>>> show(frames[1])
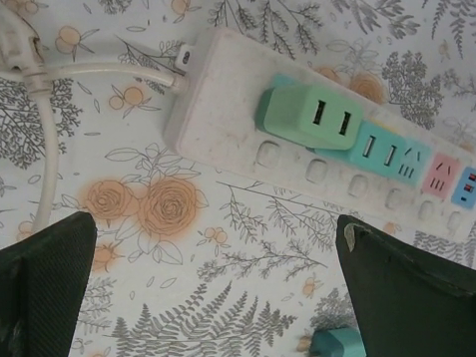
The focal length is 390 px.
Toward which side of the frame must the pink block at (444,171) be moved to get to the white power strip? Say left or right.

left

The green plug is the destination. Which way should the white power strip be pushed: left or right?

right

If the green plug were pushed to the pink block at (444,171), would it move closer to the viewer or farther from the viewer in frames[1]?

farther

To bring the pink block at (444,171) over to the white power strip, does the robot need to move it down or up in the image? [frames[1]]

up

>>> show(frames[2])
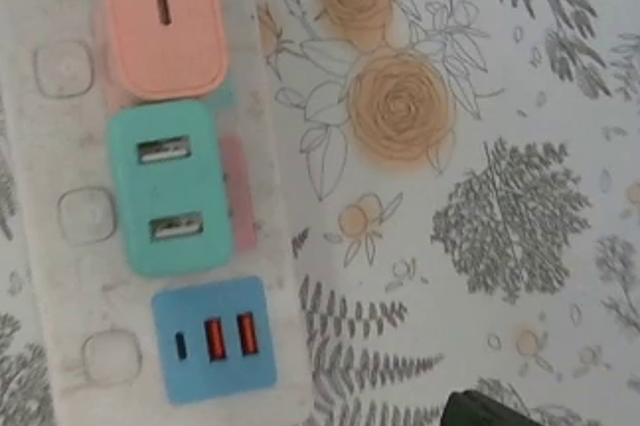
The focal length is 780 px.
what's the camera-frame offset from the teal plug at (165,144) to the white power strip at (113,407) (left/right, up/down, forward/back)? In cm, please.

1.8 to the left / 6.8 down / 4.2 forward

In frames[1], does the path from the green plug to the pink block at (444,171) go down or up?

down

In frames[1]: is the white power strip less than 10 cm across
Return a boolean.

True

